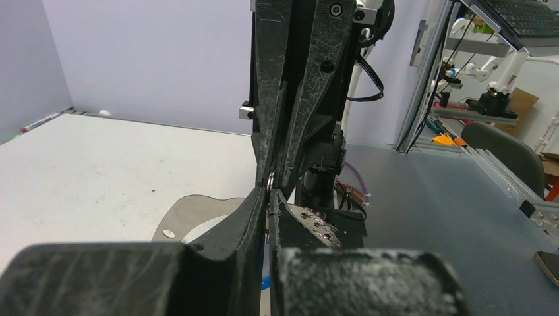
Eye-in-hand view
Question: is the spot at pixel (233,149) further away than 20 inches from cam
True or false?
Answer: True

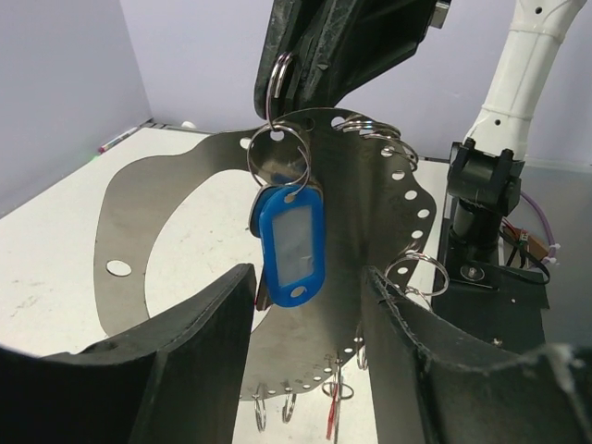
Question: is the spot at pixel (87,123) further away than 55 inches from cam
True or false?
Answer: False

